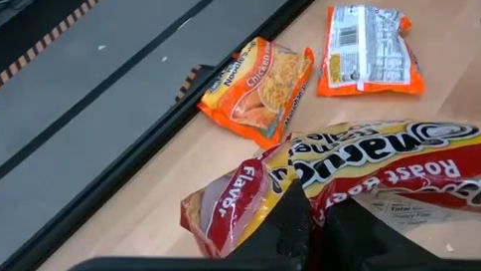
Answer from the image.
how wide the packet @ (x=370, y=62) is (centimetres)? A rough figure will do.
Answer:
Best guess: 10 cm.
Where along the depth axis is the packet @ (x=370, y=62), counting from the camera (centimetres)? A rough figure will do.
Answer:
Roughly 39 cm.
